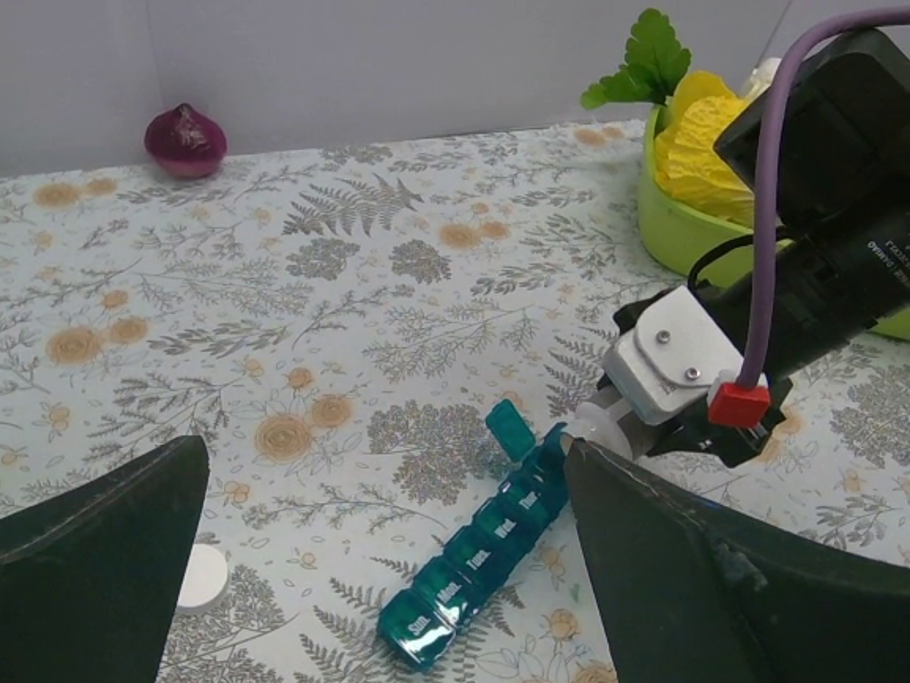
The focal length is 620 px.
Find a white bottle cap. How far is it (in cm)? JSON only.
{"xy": [207, 574], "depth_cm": 36.1}
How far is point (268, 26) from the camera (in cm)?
59.5
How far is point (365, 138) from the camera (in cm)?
72.0
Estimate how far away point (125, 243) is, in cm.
55.1
